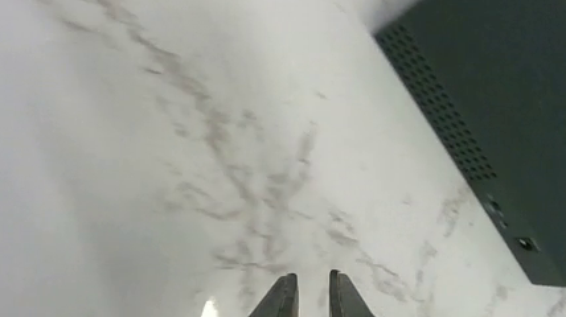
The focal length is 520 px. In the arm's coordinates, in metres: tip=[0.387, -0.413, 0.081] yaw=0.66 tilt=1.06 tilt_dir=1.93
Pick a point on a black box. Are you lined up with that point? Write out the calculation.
Black box: at (492, 56)
Spot straight below the gripper: (239, 286)
Error right in the image ≈ 0.112 m
Error up in the image ≈ 0.105 m
Image right, in the arm's axes = (cos(yaw), sin(yaw)) = (cos(0.66), sin(0.66)) = (0.790, 0.613)
Image up, in the arm's axes = (-sin(yaw), cos(yaw)) = (-0.613, 0.790)
Move = error right · image right + error up · image up = 0.112 · (0.790, 0.613) + 0.105 · (-0.613, 0.790) = (0.024, 0.152) m
Goal = tip + move = (0.387, -0.413) + (0.024, 0.152) = (0.411, -0.261) m
Distance to move = √(0.024² + 0.152²) = 0.154 m
Lined up (within 0.02 m)? 0.154 ≥ 0.02, so no
